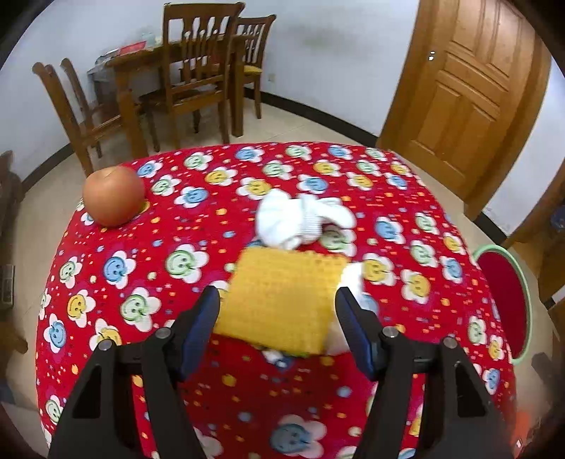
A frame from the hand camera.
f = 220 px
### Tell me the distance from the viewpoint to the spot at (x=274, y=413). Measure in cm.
11.2 centimetres

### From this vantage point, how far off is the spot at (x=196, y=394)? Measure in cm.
11.4 centimetres

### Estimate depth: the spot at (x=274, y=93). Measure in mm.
1748 millimetres

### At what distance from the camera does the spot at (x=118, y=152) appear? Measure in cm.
126.9 centimetres

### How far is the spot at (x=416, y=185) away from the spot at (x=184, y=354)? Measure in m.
0.369 metres

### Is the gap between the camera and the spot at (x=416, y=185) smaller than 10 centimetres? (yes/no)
No

